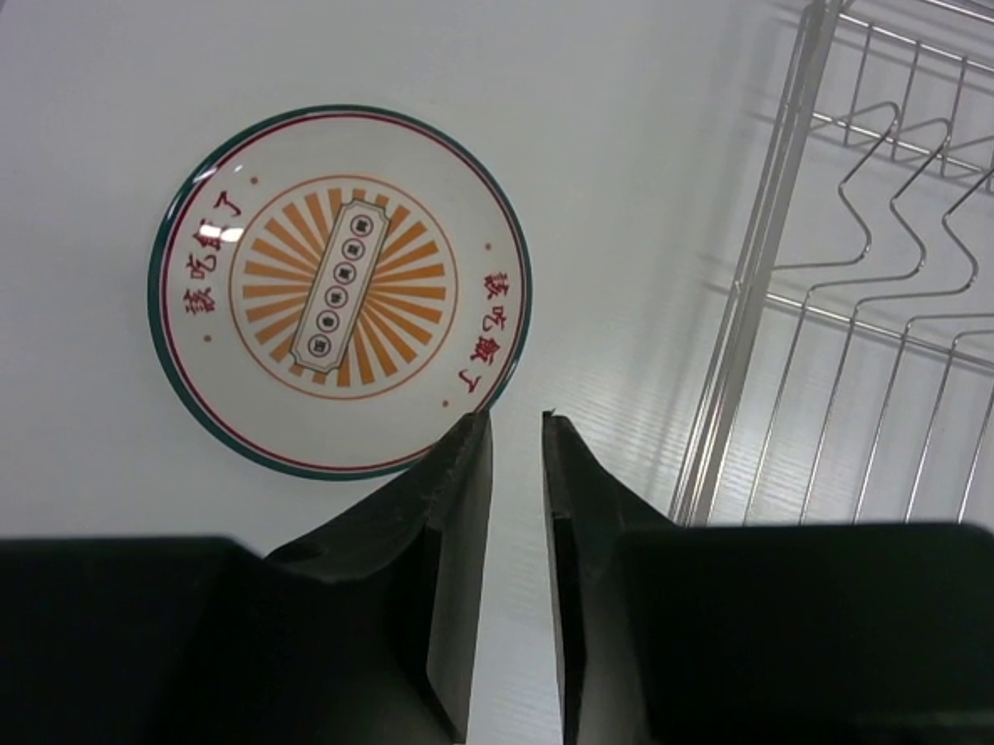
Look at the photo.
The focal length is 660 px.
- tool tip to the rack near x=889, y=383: 309 millimetres
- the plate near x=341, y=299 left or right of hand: left
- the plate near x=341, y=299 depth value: 358 millimetres
